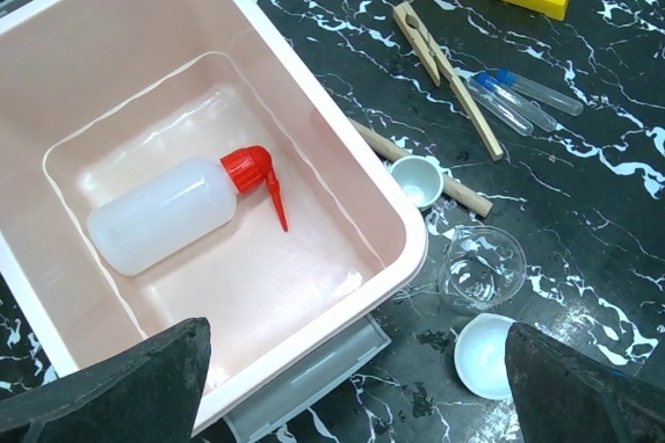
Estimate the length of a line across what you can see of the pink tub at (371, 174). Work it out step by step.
True size ≈ 21.4 cm
Edge pixels: (8, 287), (308, 70)
Size in pixels = √((308 - 8)² + (287 - 70)²) = 370 px
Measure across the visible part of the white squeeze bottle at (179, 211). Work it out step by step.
True size ≈ 14.9 cm
Edge pixels: (91, 237), (278, 183)
Size in pixels = √((278 - 91)² + (237 - 183)²) = 195 px
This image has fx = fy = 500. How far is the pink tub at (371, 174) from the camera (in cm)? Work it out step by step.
Depth = focal length · true size / size in pixels = 500 · 21.4 / 370 = 28.9 cm
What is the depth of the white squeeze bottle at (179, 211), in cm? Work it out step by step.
Depth = focal length · true size / size in pixels = 500 · 14.9 / 195 = 38.2 cm
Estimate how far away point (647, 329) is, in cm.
41.3
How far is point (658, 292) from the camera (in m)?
0.420
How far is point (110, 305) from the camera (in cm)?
36.0
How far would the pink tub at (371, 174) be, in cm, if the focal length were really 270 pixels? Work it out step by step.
Depth = focal length · true size / size in pixels = 270 · 21.4 / 370 = 15.6 cm
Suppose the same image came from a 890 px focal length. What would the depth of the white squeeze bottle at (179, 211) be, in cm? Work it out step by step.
Depth = focal length · true size / size in pixels = 890 · 14.9 / 195 = 68.0 cm
